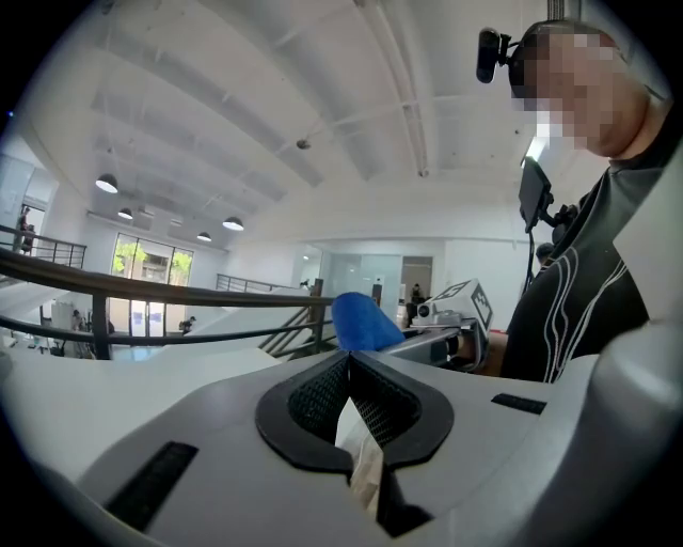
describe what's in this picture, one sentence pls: A fisheye view from a gripper with black textured jaws shows a person in a dark top with white stripes on the right, a blue object ahead, and a dark railing in a bright white room.
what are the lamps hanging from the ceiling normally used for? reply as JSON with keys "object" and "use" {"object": "hanging lamps", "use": "lighting the room"}
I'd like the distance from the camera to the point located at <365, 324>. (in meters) 0.15
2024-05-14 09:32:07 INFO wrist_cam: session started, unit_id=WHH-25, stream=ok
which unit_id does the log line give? unit_id is WHH-25
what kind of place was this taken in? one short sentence It's a bright indoor space with white walls and a high ceiling, seen from beside a railing on an upper level.
